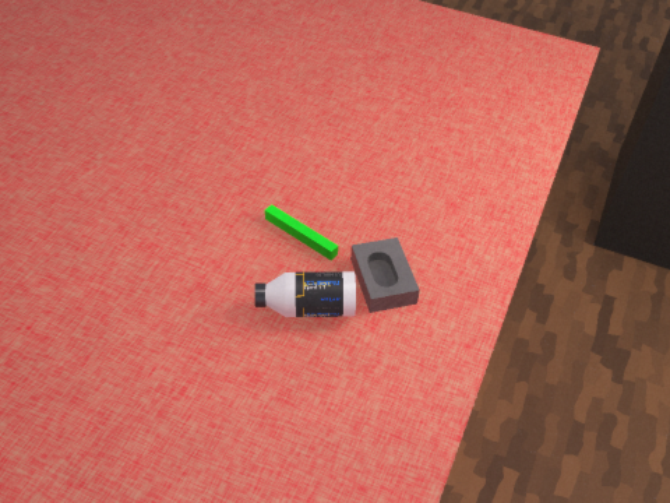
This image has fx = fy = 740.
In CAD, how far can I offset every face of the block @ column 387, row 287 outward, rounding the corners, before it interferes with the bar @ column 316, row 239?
0.7 inches
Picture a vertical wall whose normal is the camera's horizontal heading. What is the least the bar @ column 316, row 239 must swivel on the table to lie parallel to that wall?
39°
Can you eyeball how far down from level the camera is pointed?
48°
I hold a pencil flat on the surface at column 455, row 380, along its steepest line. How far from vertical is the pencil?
90°
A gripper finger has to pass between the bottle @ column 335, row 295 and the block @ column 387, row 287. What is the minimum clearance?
0.5 inches
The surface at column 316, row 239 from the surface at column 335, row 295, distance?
5.0 inches
